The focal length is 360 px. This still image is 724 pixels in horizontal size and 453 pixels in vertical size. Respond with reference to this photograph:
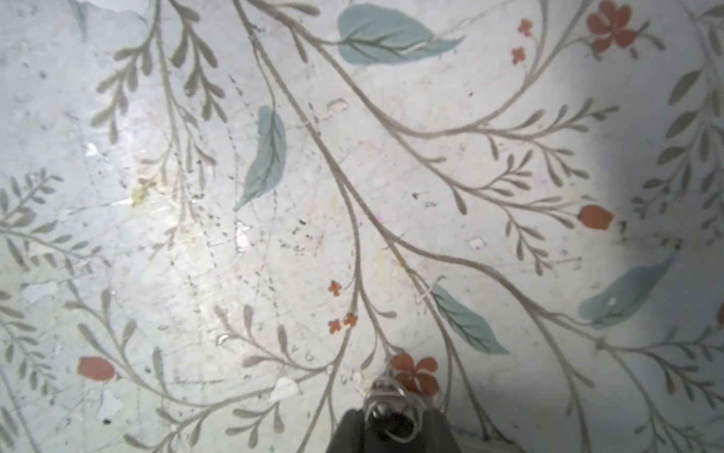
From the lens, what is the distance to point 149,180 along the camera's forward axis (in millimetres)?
104

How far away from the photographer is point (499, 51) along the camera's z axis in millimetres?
93

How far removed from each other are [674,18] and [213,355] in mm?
156

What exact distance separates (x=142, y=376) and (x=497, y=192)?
11.5 cm

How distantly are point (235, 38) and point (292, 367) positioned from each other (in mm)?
87

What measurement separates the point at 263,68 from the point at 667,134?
0.368 feet

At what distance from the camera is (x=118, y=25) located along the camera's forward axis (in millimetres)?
99

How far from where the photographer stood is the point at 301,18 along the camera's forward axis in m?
0.095

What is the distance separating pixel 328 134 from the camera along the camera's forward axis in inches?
3.89

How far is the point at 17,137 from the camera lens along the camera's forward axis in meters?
0.105

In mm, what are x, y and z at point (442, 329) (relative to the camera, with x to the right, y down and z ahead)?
(24, 28, 104)

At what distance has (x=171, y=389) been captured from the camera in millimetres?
112

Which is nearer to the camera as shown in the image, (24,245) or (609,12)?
(609,12)

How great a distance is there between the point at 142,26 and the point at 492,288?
0.116 meters

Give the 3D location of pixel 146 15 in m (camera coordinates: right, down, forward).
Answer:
(-0.056, -0.052, 0.098)

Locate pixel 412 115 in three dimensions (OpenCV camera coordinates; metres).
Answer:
(0.014, -0.028, 0.096)

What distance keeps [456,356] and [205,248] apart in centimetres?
7.9

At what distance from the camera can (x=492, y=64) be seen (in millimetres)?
93

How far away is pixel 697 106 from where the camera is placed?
0.090m
